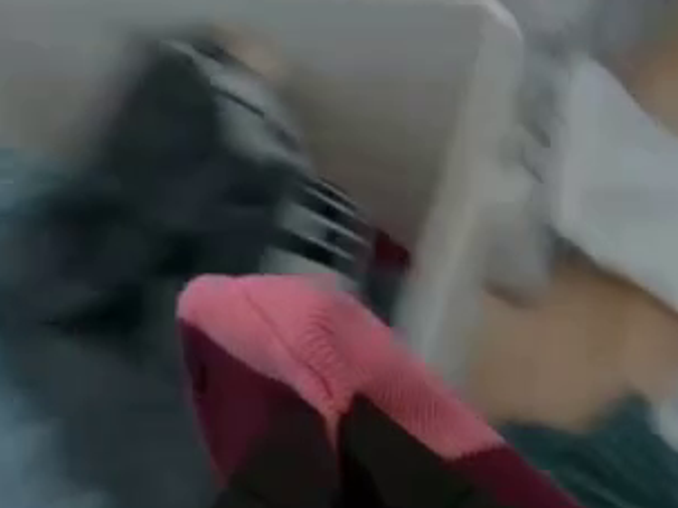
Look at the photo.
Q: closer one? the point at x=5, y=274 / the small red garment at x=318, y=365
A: Closer: the small red garment at x=318, y=365
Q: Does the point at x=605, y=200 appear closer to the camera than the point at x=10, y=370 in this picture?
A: No
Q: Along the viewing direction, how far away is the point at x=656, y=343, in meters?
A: Roughly 0.407 m.
